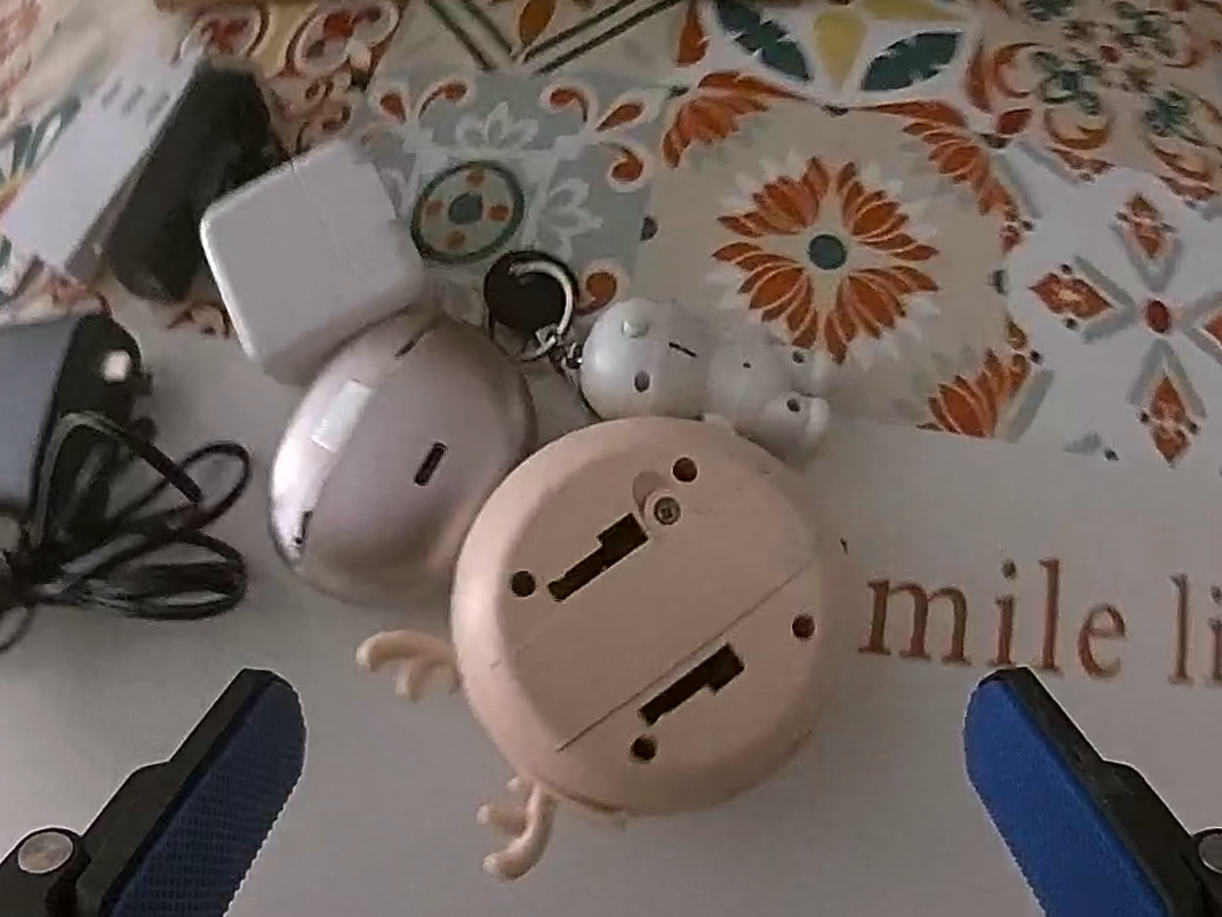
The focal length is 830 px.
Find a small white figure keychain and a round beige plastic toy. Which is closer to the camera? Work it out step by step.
Small white figure keychain: pixel (688, 365), depth ≈ 16.3 cm
Round beige plastic toy: pixel (641, 616), depth ≈ 13.1 cm
Compare the depths: 13.1 < 16.3
Closer: round beige plastic toy
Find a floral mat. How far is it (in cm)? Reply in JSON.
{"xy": [1088, 220], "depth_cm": 19.3}
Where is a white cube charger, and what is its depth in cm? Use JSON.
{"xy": [302, 267], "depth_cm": 16.4}
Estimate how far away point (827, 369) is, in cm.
18.3
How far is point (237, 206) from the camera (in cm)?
16.6
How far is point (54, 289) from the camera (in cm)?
21.0
